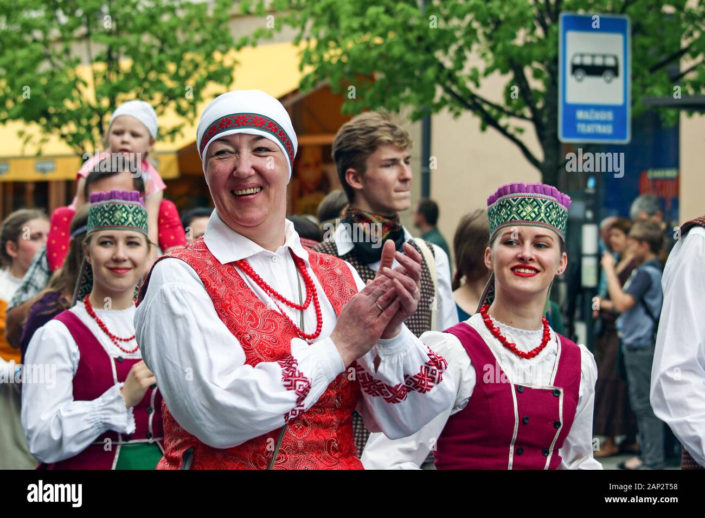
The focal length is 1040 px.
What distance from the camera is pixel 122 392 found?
4070 millimetres

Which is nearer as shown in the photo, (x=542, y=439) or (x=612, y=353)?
(x=542, y=439)

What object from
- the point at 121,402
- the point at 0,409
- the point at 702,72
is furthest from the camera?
the point at 702,72

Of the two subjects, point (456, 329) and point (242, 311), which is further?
point (456, 329)

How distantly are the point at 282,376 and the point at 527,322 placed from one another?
3.79 feet

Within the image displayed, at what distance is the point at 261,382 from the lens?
8.48ft

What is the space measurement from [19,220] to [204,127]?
4782 mm

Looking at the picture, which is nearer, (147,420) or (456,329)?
(456,329)

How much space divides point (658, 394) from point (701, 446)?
222mm

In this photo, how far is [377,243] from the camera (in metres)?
4.54

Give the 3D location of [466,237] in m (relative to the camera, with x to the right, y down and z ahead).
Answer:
(0.54, -0.10, 4.91)

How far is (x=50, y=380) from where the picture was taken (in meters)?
4.06

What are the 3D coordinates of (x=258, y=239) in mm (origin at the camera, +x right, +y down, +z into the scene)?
(-265, -56, 2936)

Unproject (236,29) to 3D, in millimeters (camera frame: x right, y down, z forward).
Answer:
(-1846, -3661, 16531)

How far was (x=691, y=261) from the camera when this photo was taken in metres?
3.42

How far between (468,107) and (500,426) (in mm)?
7036

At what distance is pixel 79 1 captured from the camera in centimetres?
1257

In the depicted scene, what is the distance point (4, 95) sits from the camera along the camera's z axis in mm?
12062

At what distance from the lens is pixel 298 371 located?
2623mm

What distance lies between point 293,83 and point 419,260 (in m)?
11.5

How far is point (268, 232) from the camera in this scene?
295 cm

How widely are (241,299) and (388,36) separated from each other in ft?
24.3

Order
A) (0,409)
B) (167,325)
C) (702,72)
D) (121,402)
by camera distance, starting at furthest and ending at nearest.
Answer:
(702,72) → (0,409) → (121,402) → (167,325)
